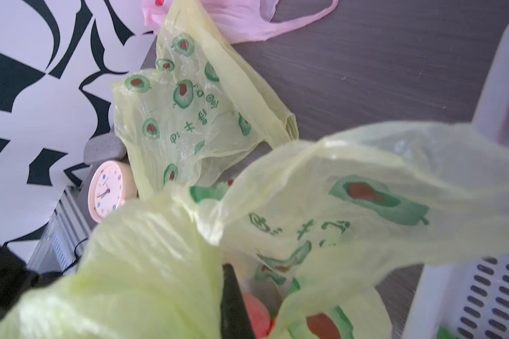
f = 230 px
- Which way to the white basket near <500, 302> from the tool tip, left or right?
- right
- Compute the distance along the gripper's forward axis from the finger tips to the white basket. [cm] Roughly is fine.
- approx. 6 centimetres
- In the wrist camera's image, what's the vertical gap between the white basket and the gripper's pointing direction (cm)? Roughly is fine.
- down: 12 centimetres
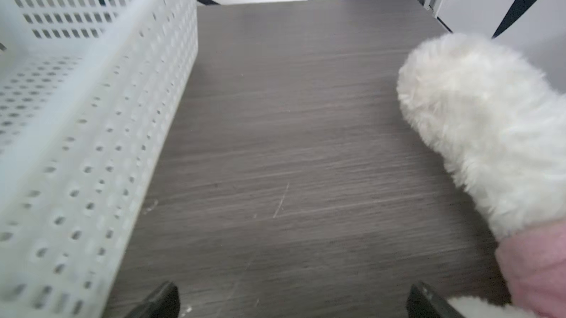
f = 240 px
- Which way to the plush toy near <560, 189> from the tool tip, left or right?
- right
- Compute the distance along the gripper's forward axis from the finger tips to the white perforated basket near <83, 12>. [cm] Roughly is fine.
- approx. 21 centimetres
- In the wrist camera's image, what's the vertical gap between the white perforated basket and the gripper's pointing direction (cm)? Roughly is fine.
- up: 10 centimetres
